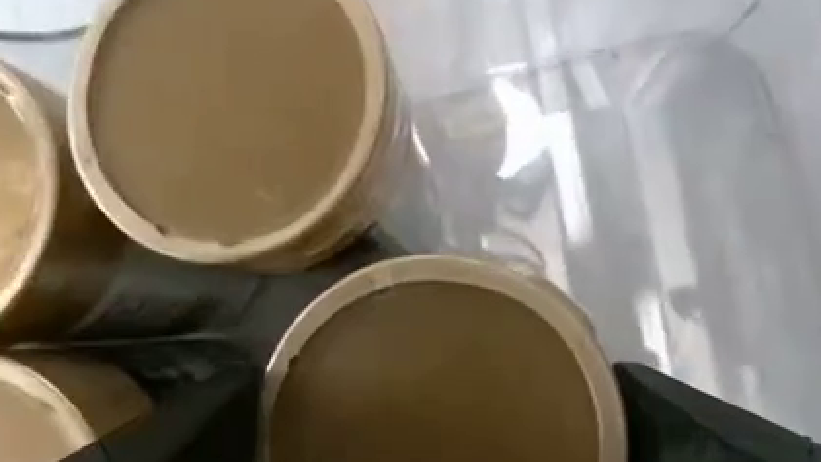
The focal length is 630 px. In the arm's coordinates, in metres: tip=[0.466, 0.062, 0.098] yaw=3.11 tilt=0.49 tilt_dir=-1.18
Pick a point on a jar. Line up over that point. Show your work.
Jar: pixel (441, 439)
Spot straight below the gripper: (440, 394)
Offset right in the image ≈ 0.002 m
Offset up in the image ≈ -0.006 m
Image right, in the arm's axes = (cos(yaw), sin(yaw)) = (cos(3.11), sin(3.11)) = (-1.000, 0.032)
Image up, in the arm's axes = (-sin(yaw), cos(yaw)) = (-0.032, -1.000)
Move = offset right * image right + offset up * image up = 0.002 * (-1.000, 0.032) + (-0.006) * (-0.032, -1.000) = (-0.002, 0.006) m
New position = tip + move = (0.466, 0.062) + (-0.002, 0.006) = (0.464, 0.068) m
Distance to move = sqrt((-0.002)^2 + 0.006^2) = 0.006 m
Lined up before the move (within 0.02 m)? 0.006 < 0.02, so yes
